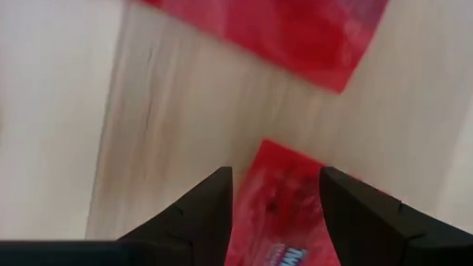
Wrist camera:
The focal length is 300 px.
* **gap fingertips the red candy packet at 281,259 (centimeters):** 3.7
